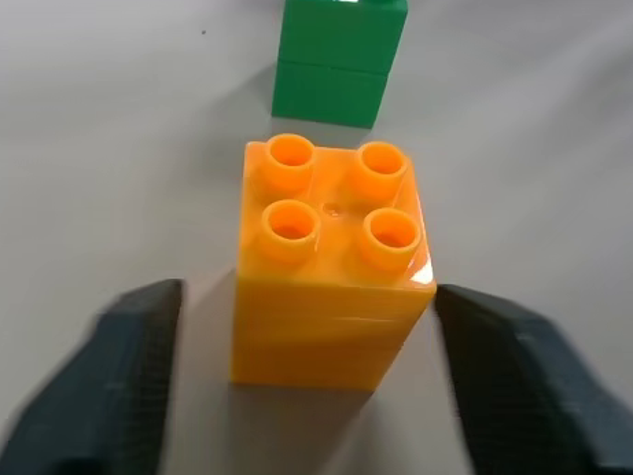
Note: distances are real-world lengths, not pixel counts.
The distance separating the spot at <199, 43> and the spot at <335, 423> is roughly 155 mm.
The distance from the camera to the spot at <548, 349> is 74 mm.
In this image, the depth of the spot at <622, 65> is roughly 228 mm.
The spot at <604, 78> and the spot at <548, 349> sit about 183 mm from each other.
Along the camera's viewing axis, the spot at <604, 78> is 220 mm out.
